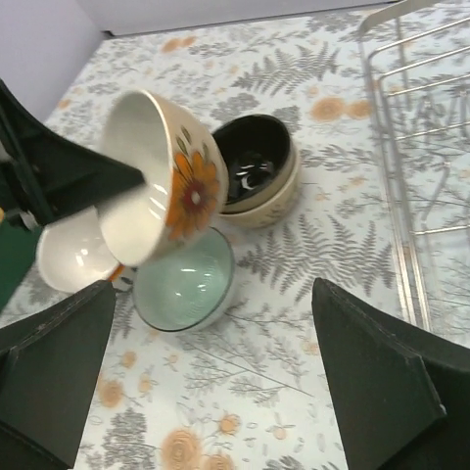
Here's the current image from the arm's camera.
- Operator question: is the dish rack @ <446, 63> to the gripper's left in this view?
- no
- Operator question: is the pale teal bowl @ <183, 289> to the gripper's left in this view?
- yes
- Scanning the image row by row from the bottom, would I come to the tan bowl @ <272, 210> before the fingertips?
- No.
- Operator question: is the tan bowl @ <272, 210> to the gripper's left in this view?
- no
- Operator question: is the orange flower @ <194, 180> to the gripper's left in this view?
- yes
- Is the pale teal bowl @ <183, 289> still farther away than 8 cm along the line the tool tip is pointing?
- yes
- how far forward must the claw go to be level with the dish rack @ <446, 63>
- It's 34.2 cm.
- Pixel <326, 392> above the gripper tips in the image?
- No.
